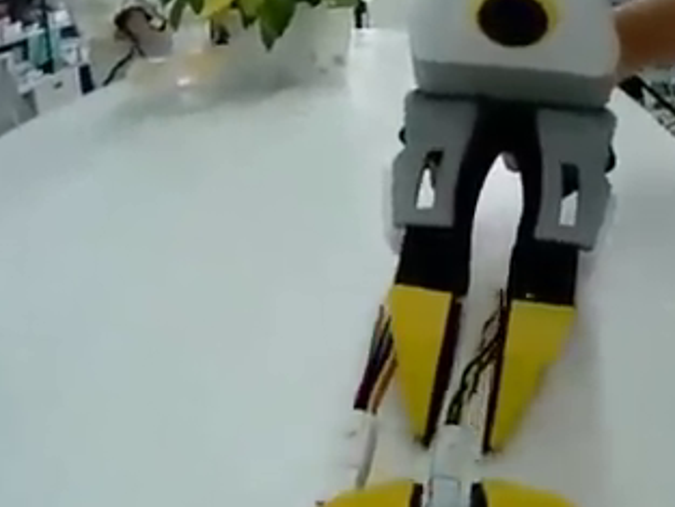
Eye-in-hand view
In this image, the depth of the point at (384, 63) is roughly 31.5 in.
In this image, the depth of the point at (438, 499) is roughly 4.3 in.
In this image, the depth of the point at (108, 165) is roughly 16.5 in.
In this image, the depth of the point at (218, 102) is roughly 23.8 in.
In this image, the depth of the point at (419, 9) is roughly 5.6 in.
